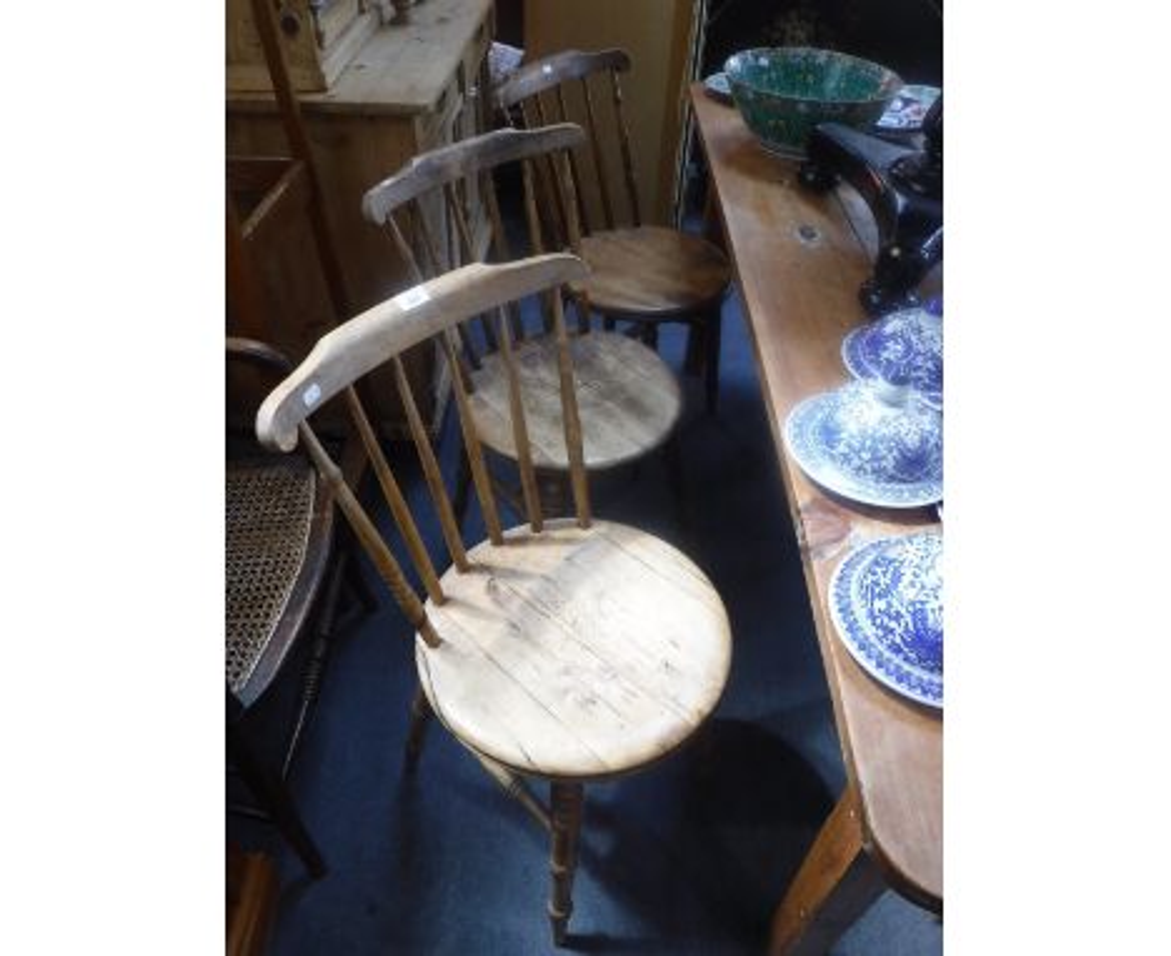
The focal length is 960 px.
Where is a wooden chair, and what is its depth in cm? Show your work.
Position in the image: (526, 591)
Opposite edges: (386, 301), (561, 942)
Size in the image = sqrt((561 - 386)^2 + (942 - 301)^2) = 664 px
True size: about 86.8 cm
Depth = focal length * true size / size in the image = 960 * 86.8 / 664 = 125.5 cm
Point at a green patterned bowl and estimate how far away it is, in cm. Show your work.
Position in the image: (806, 93)
Opposite edges: (734, 96), (897, 91)
Size in the image = sqrt((897 - 734)^2 + (96 - 91)^2) = 163 px
True size: about 32.4 cm
Depth = focal length * true size / size in the image = 960 * 32.4 / 163 = 190.8 cm
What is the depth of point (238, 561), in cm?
139.7
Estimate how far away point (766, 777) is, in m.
1.68
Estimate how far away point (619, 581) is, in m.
1.35
